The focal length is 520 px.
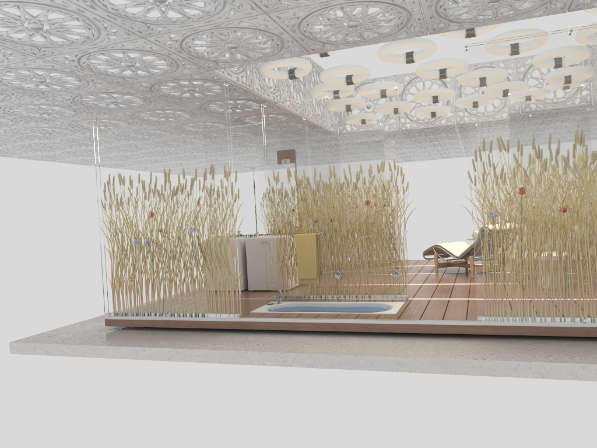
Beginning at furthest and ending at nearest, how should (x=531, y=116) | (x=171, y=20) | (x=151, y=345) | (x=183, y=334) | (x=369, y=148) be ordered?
(x=369, y=148)
(x=183, y=334)
(x=151, y=345)
(x=531, y=116)
(x=171, y=20)

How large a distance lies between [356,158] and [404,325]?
90.5 inches

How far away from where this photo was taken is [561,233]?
4619 mm

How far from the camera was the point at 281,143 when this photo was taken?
680cm

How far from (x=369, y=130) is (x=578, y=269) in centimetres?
289

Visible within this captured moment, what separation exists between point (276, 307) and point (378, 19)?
3.55 metres

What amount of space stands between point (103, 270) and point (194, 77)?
2575mm

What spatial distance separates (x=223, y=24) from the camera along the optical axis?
14.7ft

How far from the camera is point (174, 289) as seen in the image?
597cm

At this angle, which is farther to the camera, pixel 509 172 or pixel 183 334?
pixel 183 334

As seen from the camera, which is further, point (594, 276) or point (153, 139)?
point (153, 139)

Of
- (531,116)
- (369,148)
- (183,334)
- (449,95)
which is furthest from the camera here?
(449,95)

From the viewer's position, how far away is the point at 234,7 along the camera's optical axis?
4.14m

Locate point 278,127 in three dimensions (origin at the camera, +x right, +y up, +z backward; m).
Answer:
(-0.26, 1.27, -6.81)

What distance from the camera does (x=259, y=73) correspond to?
6860 millimetres

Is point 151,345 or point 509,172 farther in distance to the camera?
point 151,345

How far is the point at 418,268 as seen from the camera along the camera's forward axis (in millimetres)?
9641

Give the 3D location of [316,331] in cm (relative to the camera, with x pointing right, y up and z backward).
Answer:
(19, -117, -563)

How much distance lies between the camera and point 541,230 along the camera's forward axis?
184 inches

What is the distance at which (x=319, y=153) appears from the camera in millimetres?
6637

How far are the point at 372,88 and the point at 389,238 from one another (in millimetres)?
2867

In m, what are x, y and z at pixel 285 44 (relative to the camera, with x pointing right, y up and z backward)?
(-0.13, 1.77, -5.11)

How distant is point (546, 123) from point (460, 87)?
6.62 m
